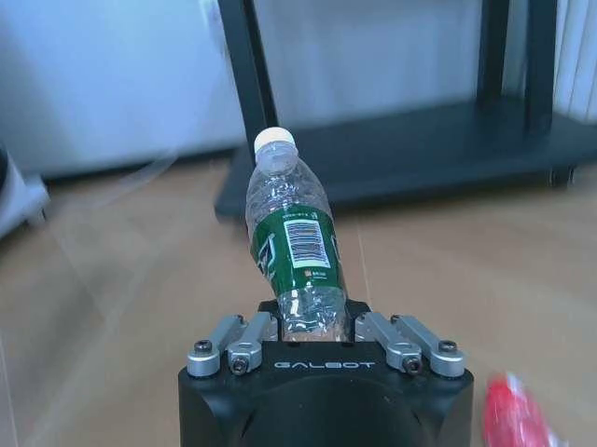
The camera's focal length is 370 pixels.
The point at column 210, row 154 from the point at column 304, row 24, distance in mm? Answer in a sentence. Answer: In the real scene, the point at column 210, row 154 and the point at column 304, row 24 are separated by 428mm, point to point.
Can you measure the point at column 545, row 75 to the point at column 62, row 170 in mm? Answer in a sentence. Answer: The distance from the point at column 545, row 75 to the point at column 62, row 170 is 1255mm.
What's the depth of the point at column 304, row 24 in this frame in mm? Answer in a sentence. Answer: The point at column 304, row 24 lies at roughly 887mm from the camera.
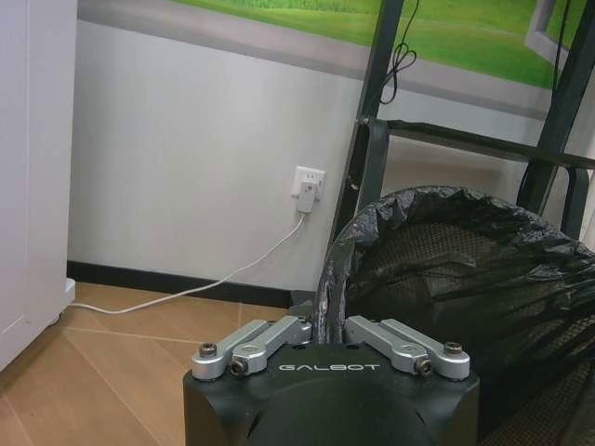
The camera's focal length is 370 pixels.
The wall socket at pixel column 307, row 182 from the point at column 285, row 203, distance in mm? Answer in a sentence. Answer: In the real scene, the wall socket at pixel column 307, row 182 and the point at column 285, row 203 are separated by 90mm, point to point.
Can you measure the point at column 501, row 216 to the point at column 81, row 261 in mm? Answer in a sentence. Answer: The distance from the point at column 501, row 216 to the point at column 81, row 261 is 1098mm.
What's the depth of the point at column 1, row 63 in this frame in mm? Answer in a sentence. Answer: The point at column 1, row 63 lies at roughly 489mm from the camera.
